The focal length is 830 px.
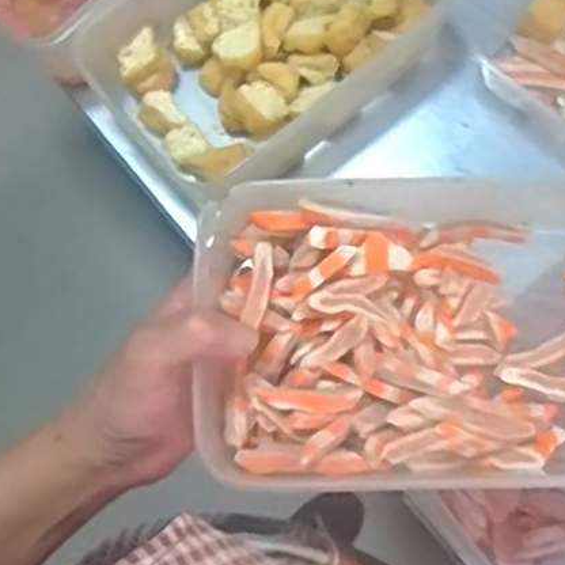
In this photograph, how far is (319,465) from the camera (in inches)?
15.46

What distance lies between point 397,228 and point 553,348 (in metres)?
0.104

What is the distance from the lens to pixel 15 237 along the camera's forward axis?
194.1cm

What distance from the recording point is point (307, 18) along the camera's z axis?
56.9 centimetres

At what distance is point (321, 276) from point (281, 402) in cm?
6.3

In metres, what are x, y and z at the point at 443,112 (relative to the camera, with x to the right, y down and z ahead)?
(0.114, -0.121, 0.573)

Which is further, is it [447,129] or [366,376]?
[447,129]

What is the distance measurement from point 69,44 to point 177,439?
0.910 ft

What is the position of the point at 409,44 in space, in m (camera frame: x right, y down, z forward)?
(0.082, -0.154, 0.518)

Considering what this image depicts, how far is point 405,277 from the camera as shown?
440 mm

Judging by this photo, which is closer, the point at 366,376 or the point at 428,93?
the point at 366,376

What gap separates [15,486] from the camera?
0.390 m

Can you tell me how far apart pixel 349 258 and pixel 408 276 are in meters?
0.050

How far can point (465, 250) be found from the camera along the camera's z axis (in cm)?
44.6

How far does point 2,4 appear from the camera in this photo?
613mm

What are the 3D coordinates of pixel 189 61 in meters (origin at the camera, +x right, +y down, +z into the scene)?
(-0.066, -0.157, 0.583)

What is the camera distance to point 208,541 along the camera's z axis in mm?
301

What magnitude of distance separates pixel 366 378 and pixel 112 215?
5.111 feet

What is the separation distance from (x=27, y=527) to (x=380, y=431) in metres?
0.168

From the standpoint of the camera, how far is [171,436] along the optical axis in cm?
41.5

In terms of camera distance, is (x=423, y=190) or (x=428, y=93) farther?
(x=428, y=93)
